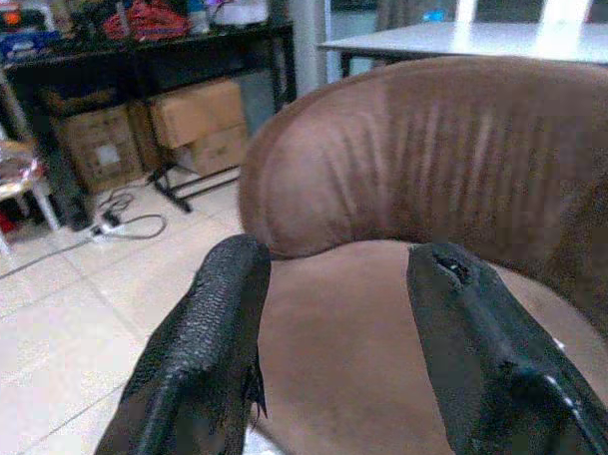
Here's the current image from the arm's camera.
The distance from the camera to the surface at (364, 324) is 66 centimetres.
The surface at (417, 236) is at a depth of 89 centimetres.
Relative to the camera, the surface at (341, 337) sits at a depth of 64 centimetres.
